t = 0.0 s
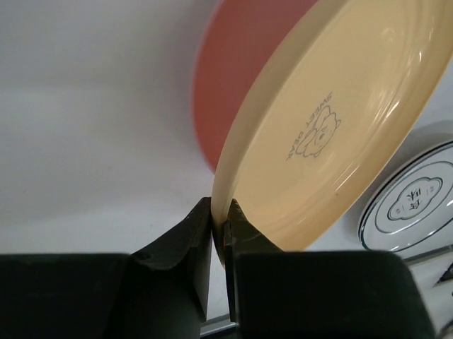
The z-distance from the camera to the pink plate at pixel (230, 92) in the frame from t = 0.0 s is 197 millimeters.
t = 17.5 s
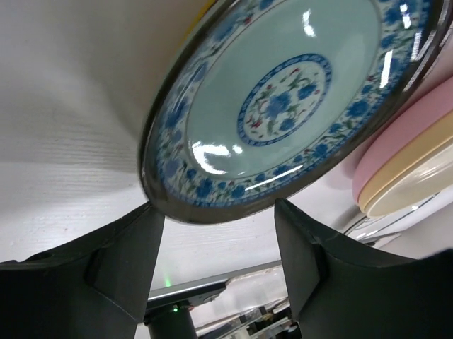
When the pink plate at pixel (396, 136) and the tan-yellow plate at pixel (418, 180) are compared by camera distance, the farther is the tan-yellow plate.
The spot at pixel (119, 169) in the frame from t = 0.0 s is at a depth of 209 millimeters.
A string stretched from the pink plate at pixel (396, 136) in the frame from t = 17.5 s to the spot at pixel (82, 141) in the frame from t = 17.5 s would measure 203 millimeters.
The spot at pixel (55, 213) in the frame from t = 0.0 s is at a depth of 215 millimeters.
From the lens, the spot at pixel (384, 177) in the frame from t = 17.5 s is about 208 millimeters away.
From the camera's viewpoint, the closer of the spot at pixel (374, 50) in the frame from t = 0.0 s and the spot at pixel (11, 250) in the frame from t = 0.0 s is the spot at pixel (374, 50) in the frame from t = 0.0 s.
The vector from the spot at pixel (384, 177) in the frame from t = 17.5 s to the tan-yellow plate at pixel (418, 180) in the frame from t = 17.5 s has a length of 152 millimeters.
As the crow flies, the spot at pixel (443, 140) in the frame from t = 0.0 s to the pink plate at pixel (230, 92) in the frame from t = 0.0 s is 263 millimeters.
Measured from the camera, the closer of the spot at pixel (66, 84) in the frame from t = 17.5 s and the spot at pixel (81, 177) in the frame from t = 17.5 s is the spot at pixel (66, 84) in the frame from t = 17.5 s.
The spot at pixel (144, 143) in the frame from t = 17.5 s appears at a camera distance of 100 millimeters.
